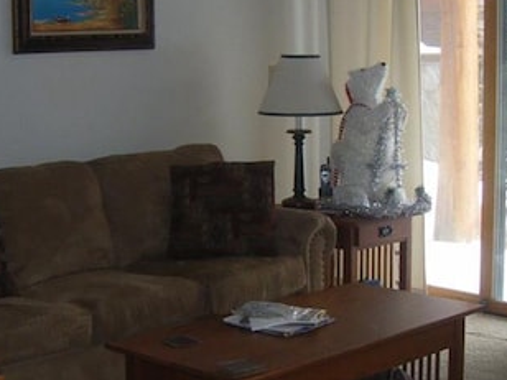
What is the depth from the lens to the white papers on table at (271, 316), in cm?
402.0
